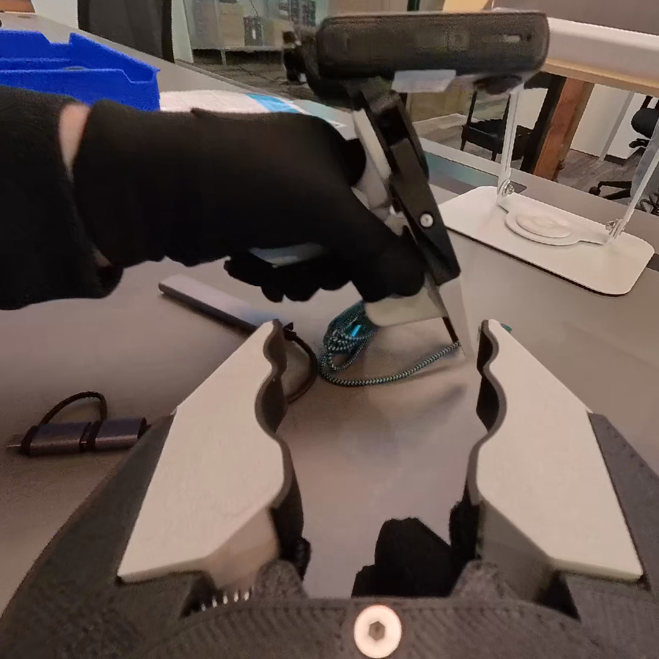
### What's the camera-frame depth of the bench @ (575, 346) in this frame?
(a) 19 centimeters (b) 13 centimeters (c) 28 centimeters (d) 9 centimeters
(c) 28 centimeters

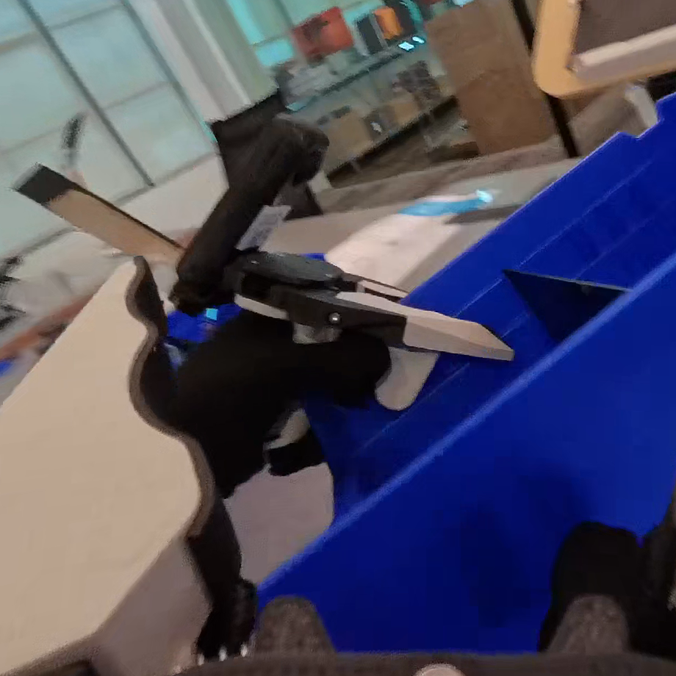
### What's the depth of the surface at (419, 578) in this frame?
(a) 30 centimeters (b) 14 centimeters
(b) 14 centimeters

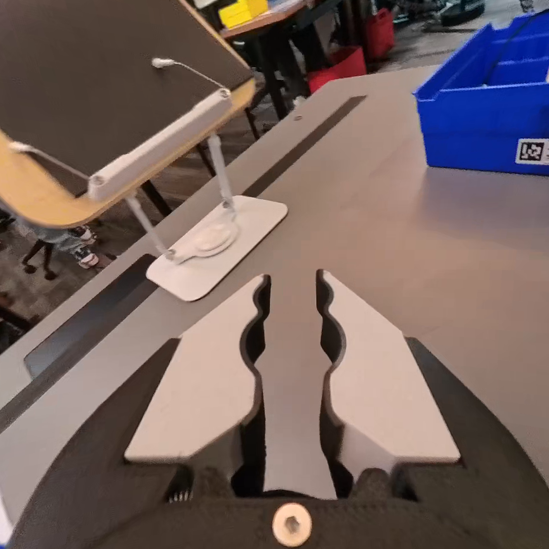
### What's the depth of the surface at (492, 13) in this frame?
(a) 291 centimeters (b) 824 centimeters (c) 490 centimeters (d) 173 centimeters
(a) 291 centimeters

